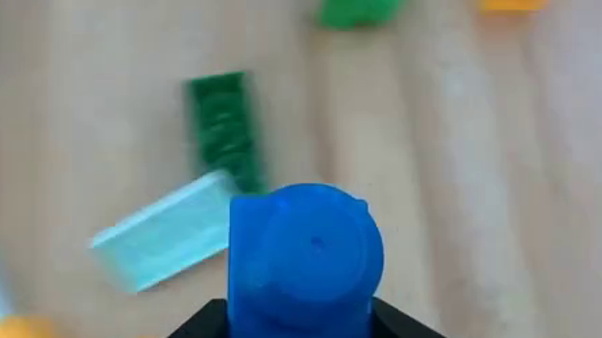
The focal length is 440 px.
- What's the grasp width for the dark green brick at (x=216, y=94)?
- 2.9 cm
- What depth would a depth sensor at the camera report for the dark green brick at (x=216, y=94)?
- 20.8 cm
